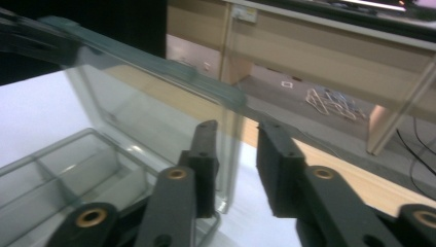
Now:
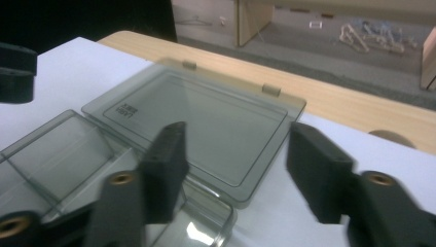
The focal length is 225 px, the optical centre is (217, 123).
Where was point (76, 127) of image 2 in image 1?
[94, 142]
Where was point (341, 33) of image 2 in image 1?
[307, 95]
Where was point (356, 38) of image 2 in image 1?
[319, 102]
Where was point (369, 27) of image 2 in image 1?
[330, 94]
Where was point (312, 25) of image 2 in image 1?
[284, 84]
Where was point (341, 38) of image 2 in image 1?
[307, 99]
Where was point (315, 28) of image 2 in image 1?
[286, 87]
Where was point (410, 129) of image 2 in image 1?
[346, 179]
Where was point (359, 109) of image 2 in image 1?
[312, 160]
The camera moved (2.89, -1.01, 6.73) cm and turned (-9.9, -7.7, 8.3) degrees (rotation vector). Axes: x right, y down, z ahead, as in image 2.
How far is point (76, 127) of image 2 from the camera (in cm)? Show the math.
Same point in image 1: (94, 142)
Lens distortion: small
With the camera's turn undone = (94, 142) rotated by (9.9, 7.7, -8.3) degrees = (132, 117)
Shift in x = 132 - 76 = 56 px
Pixels from centre = 132 - 217 = -85 px
Depth = (focal length * move right - pixels from centre * move ahead) / shift = (225 * 2.89 - (-85) * 6.73) / 56 = (650.25 - (-572.05)) / 56 = 1222.3 / 56 = 21.8 cm
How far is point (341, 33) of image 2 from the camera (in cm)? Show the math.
Same point in image 1: (307, 95)
Lens distortion: small
With the camera's turn undone = (307, 95) rotated by (9.9, 7.7, -8.3) degrees = (341, 34)
Shift in y = 34 - 33 = 1 px, too small to triangulate
Depth ≈ 176.0 cm
